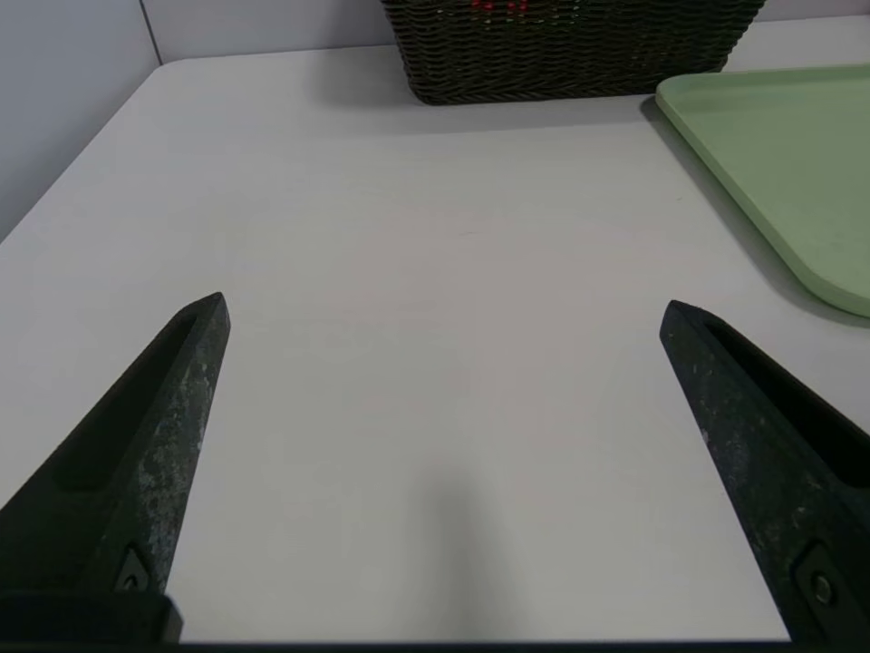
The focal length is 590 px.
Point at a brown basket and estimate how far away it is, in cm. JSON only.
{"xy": [497, 51], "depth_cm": 40.8}
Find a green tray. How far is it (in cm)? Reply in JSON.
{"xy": [836, 146], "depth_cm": 35.9}
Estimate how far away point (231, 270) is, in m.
0.308
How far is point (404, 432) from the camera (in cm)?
22.3
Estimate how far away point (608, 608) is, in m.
0.170
